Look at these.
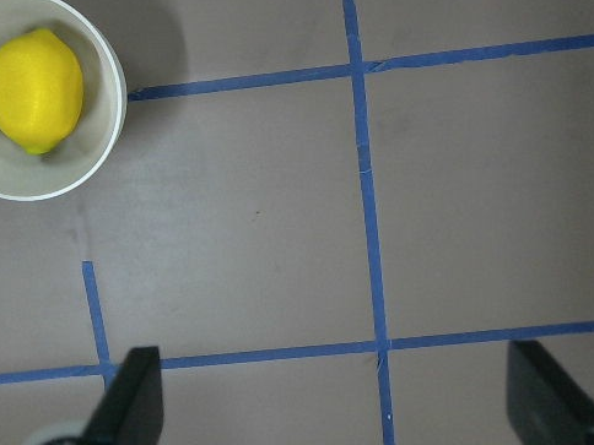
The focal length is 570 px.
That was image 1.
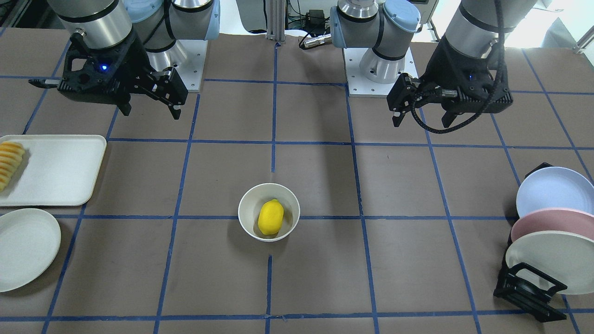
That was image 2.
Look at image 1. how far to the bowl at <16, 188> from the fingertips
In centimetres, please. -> 34.1 cm.
